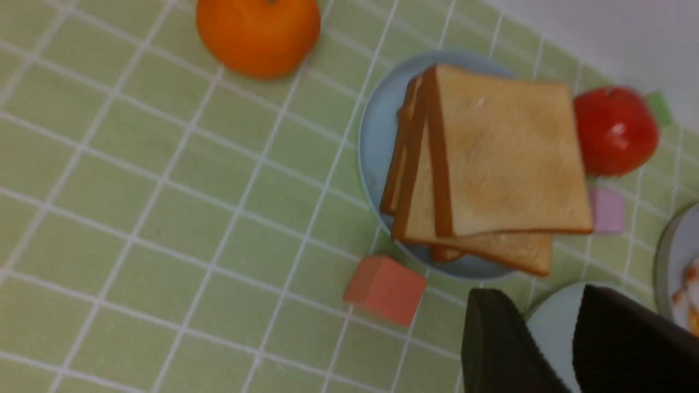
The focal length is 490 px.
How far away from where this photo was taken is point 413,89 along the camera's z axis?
1.174ft

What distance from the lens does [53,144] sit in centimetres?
27.5

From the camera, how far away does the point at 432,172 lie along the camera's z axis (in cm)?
31.3

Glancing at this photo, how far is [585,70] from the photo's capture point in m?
0.475

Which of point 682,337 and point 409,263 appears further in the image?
point 409,263

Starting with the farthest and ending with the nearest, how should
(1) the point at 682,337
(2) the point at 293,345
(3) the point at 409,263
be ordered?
1. (3) the point at 409,263
2. (2) the point at 293,345
3. (1) the point at 682,337

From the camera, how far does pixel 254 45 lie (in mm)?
288

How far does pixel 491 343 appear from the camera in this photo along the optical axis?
0.309ft

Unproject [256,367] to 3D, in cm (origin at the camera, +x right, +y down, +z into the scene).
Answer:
(-5.7, 9.7, 29.2)

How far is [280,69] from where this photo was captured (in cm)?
31.0

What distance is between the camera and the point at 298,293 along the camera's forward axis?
0.311 metres

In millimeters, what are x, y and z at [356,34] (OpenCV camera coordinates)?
(3, -128, 375)

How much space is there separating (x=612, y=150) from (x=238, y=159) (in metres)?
0.277

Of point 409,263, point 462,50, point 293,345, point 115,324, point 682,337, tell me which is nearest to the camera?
point 682,337

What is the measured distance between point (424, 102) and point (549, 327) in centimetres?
20.3

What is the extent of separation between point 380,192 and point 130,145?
16.2 cm

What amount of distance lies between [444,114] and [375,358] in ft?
0.538

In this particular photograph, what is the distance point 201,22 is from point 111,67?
62 millimetres

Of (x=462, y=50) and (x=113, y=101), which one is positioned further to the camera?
(x=462, y=50)

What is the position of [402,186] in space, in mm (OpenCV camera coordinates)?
(32, -11, 321)

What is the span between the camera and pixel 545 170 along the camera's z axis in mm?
329

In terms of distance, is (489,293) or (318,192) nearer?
(489,293)

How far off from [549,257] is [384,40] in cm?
20.2
